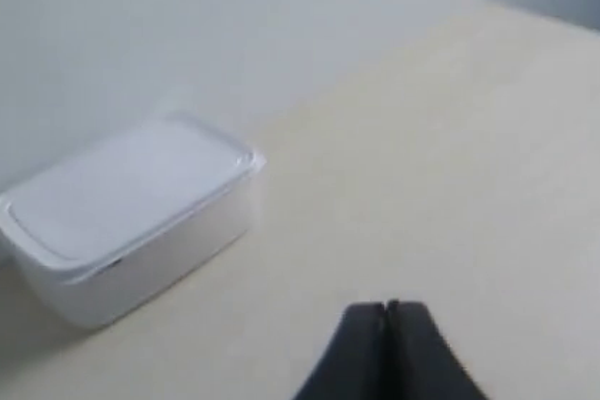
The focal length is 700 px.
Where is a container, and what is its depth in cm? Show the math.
Pixel: (126, 215)
Edge pixels: (26, 277), (242, 144)
Apparent span = sqrt((242 - 26)^2 + (277 - 144)^2) = 254 px
True span: about 18.8 cm
Depth = focal length * true span / apparent span = 700 * 18.8 / 254 = 51.8 cm
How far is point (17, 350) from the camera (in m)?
0.51
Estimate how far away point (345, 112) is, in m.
0.75
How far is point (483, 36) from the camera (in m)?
0.89
